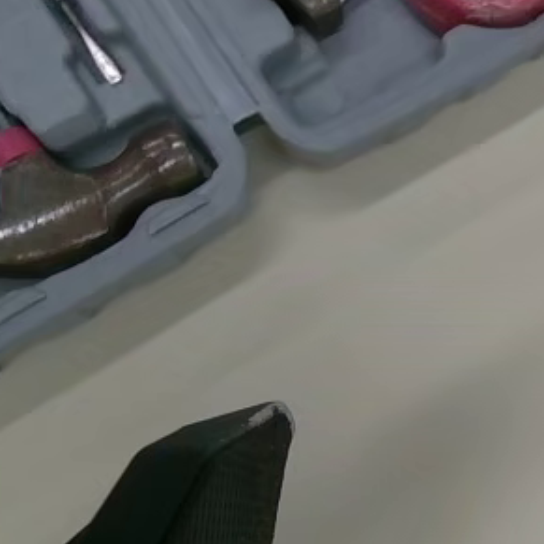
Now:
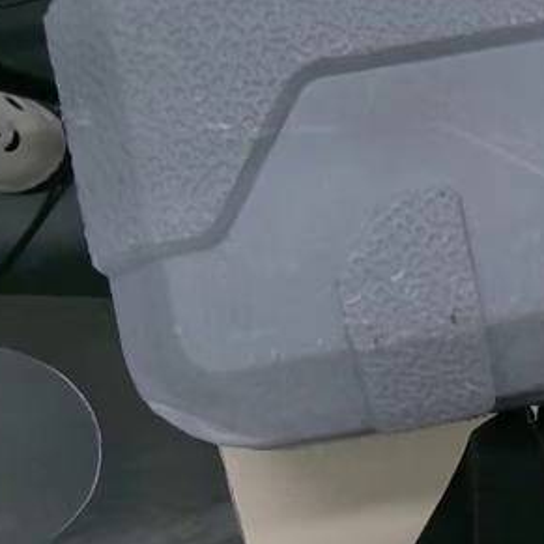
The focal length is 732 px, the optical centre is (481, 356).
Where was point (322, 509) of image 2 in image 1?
out of view
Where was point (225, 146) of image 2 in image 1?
out of view
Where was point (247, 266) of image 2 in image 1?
out of view
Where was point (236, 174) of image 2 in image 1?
out of view
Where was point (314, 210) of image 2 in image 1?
out of view
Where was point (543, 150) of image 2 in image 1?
out of view
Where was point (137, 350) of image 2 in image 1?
out of view
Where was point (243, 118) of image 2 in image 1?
out of view
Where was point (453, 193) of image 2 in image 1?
out of view
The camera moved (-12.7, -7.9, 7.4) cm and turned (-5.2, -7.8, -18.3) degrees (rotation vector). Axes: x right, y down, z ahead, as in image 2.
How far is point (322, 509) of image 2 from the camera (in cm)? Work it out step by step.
Same point in image 1: out of view, so can't triangulate
Estimated depth ≈ 12.1 cm
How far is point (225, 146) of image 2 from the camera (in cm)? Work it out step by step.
Same point in image 1: out of view, so can't triangulate
Estimated depth ≈ 7.3 cm
